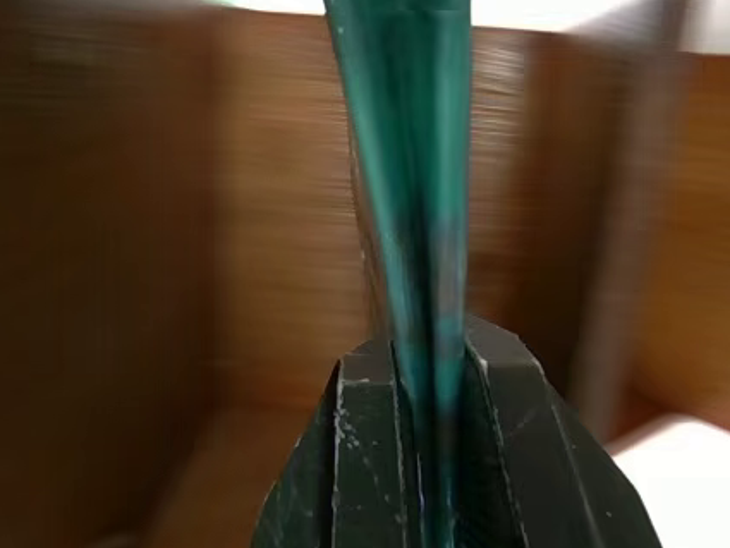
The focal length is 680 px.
Estimate the distance from the camera to the surface at (595, 492).
A) 4.1 centimetres
B) 9.2 centimetres
C) 6.2 centimetres
D) 13.9 centimetres
Answer: C)
For this image, determine the depth of the surface at (498, 459).
A) 6.3 centimetres
B) 12.8 centimetres
Answer: A)
Check: the surface at (413, 466) nearer than 20 centimetres to camera?
A) No
B) Yes
Answer: B)
How much distance separates the camera from the surface at (260, 528)?
A) 3.6 centimetres
B) 6.2 centimetres
Answer: B)
